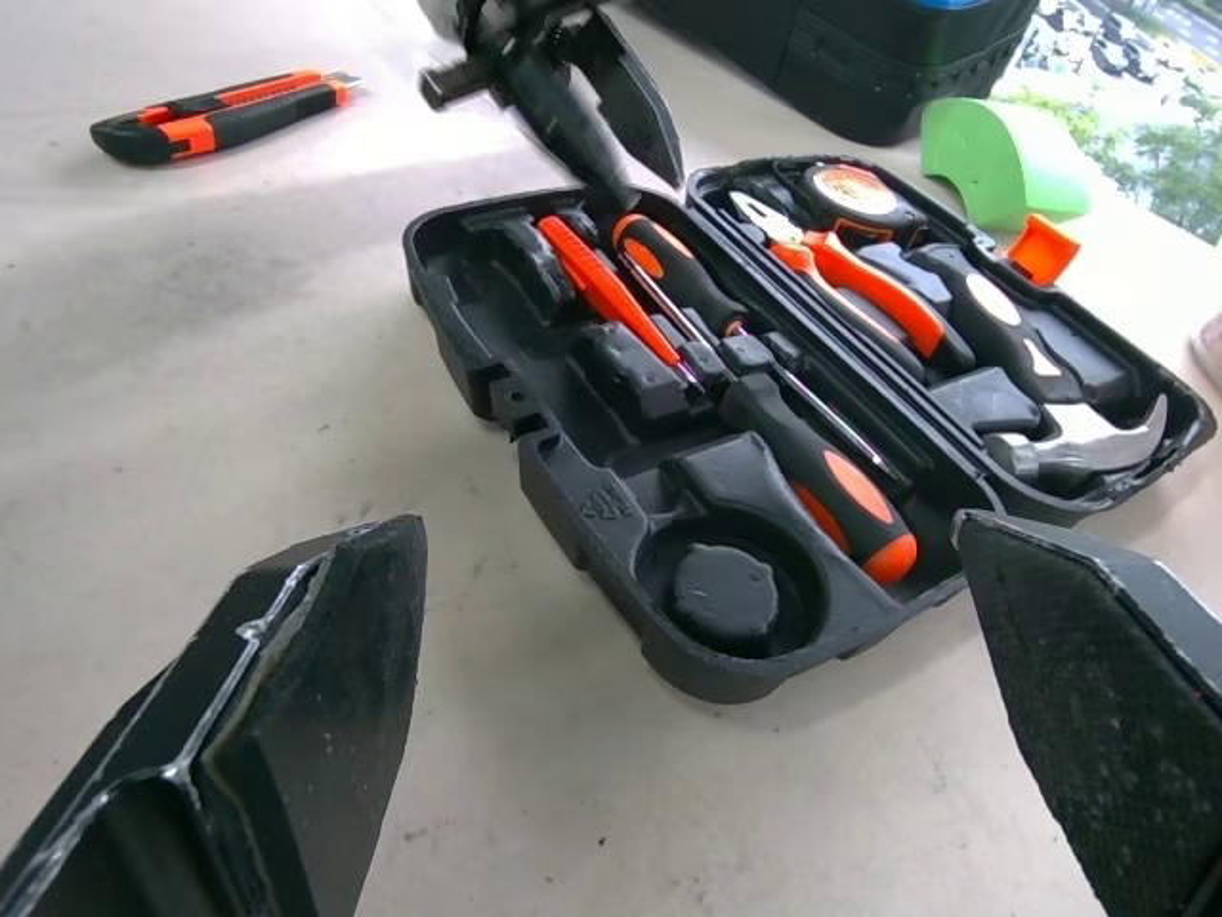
How long is the orange-and-black cutter? -> 13.8 centimeters.
Depth reading at the slim orange tester? -> 31.2 centimeters.
